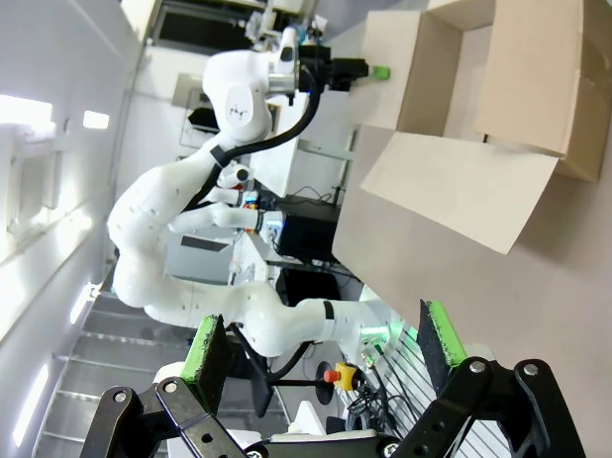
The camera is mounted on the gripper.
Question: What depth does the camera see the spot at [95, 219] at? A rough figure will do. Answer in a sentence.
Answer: The spot at [95, 219] has a depth from the camera of 417 cm.

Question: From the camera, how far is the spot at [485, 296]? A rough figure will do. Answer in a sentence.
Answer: The distance from the camera to the spot at [485, 296] comes out to 50 cm.

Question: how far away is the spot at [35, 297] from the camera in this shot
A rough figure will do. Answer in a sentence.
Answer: The spot at [35, 297] lies at roughly 264 cm from the camera.

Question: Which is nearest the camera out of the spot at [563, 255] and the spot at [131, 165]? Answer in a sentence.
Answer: Of the two, the spot at [563, 255] and the spot at [131, 165], the one nearest the camera is the spot at [563, 255].

